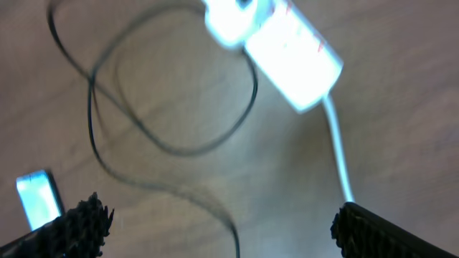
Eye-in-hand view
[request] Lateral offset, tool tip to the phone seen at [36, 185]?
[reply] Lining my fingers up with the phone seen at [36, 185] takes a sideways move of 12.5 in left.
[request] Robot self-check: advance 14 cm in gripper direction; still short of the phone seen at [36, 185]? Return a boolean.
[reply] true
